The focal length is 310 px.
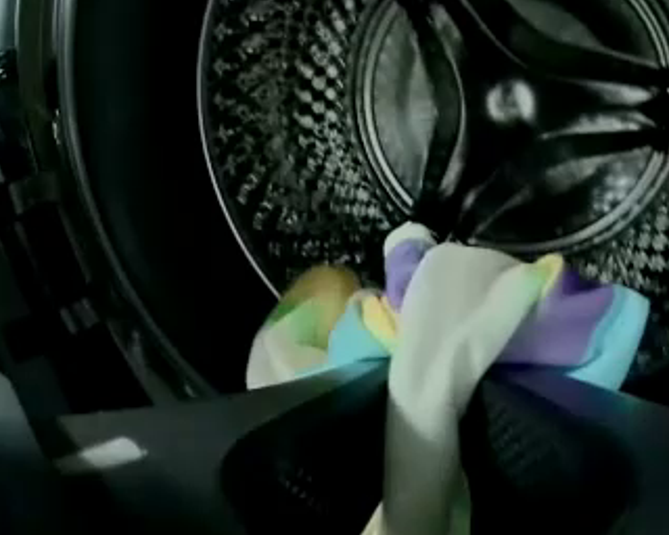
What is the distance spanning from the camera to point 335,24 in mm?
360

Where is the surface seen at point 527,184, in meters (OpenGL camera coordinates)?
(0.289, 0.120, -0.403)

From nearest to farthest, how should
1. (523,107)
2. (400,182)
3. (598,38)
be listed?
(598,38), (523,107), (400,182)

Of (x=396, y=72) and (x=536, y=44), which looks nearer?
(x=536, y=44)

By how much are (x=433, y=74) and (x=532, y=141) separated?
183mm

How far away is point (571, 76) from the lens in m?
0.283

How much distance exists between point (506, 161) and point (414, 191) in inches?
6.40

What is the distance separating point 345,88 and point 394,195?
19.4 centimetres

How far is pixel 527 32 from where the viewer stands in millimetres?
285

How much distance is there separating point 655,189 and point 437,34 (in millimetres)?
392

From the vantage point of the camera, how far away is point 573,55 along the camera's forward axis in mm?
265

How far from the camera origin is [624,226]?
31.8cm

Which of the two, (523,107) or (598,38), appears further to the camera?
(523,107)

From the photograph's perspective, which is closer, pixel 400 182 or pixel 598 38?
pixel 598 38

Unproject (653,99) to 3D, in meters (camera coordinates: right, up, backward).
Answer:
(0.391, 0.204, -0.222)

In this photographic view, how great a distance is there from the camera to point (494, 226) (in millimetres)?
466

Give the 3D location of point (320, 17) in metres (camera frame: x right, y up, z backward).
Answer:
(-0.039, 0.311, -0.336)

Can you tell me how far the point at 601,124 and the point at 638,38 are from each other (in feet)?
0.430

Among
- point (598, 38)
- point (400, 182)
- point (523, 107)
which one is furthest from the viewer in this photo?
point (400, 182)

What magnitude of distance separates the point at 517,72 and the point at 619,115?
0.536 ft

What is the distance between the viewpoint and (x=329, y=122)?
44.2cm

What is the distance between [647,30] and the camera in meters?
0.185

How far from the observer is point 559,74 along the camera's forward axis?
0.963 ft
